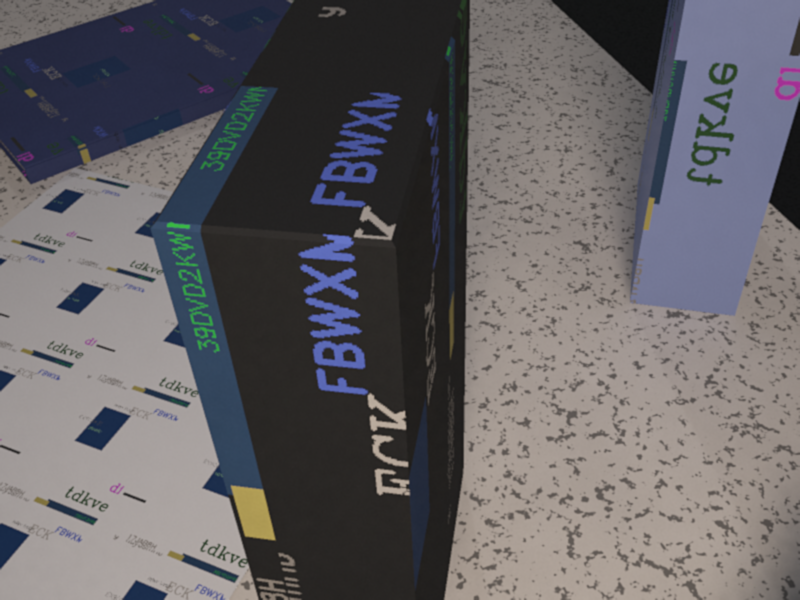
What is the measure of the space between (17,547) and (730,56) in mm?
289

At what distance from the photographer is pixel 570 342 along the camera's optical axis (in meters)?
0.356

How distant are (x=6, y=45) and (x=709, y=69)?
0.473 metres

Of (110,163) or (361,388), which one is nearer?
(361,388)

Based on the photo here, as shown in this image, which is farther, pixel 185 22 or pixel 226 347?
pixel 185 22

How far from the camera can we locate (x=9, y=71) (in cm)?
53.1

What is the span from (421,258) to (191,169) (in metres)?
0.042

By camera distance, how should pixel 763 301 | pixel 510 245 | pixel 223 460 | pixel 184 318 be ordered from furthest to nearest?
pixel 510 245 → pixel 763 301 → pixel 223 460 → pixel 184 318

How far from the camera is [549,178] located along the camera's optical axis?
442 mm

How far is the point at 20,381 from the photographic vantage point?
35.1 centimetres

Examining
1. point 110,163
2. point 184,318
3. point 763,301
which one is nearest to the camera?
point 184,318

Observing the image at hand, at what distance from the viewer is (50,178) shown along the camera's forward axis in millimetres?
461

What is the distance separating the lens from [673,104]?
0.307 m

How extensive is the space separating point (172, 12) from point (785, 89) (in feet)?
1.385

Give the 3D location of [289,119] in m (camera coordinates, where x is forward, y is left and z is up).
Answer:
(0.152, 0.019, 0.031)

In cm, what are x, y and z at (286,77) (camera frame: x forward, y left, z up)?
(16.3, 2.1, 4.2)

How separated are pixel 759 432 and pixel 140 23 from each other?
1.497ft

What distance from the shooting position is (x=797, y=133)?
2.024 meters

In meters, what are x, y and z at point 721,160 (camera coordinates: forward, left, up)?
(0.317, -0.116, 0.050)

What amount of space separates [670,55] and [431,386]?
193 millimetres

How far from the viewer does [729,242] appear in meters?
0.339

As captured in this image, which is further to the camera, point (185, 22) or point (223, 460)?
point (185, 22)

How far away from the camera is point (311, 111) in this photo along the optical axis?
0.154m
